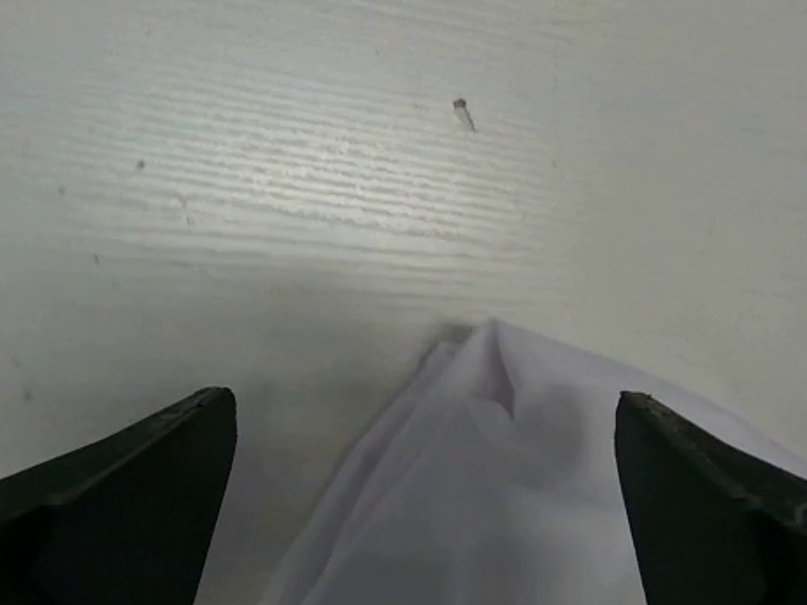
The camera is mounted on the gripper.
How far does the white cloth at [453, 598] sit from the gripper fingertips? 9.0 cm
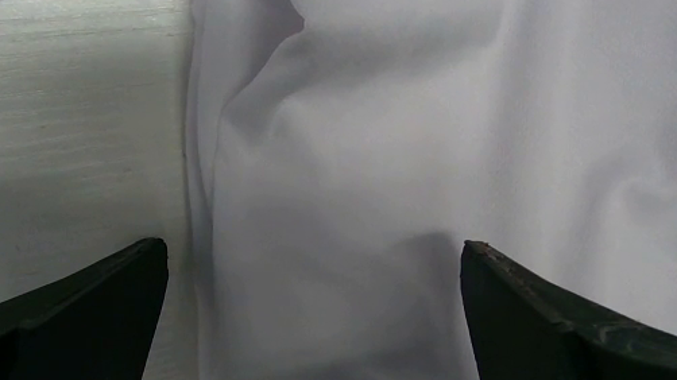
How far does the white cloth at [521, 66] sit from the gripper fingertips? 8.6 cm
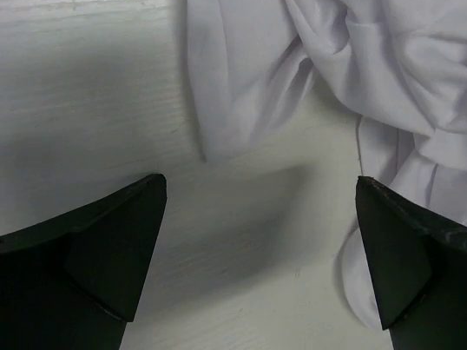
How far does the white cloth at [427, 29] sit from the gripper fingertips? 8.9 cm
